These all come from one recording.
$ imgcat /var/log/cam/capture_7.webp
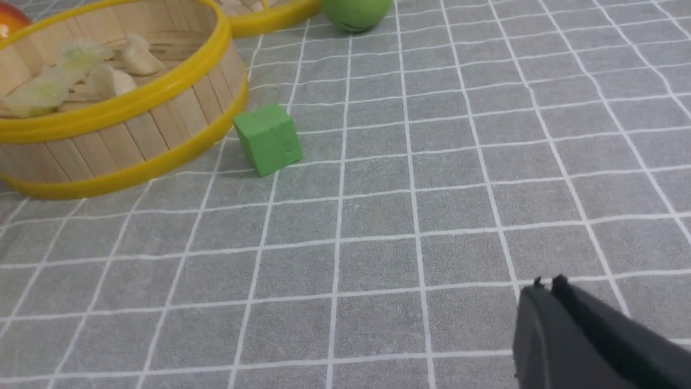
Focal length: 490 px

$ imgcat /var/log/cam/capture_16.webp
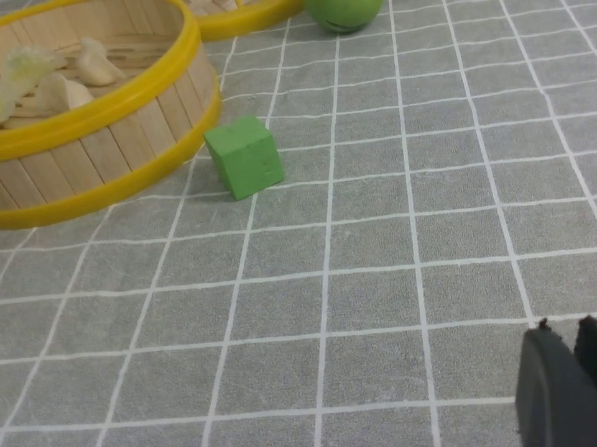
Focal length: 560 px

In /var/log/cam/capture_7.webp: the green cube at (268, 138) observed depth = 34 cm
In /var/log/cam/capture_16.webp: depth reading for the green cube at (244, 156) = 35 cm
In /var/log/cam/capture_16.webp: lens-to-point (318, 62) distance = 48 cm
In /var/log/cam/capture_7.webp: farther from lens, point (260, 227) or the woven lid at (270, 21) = the woven lid at (270, 21)
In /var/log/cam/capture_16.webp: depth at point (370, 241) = 31 cm
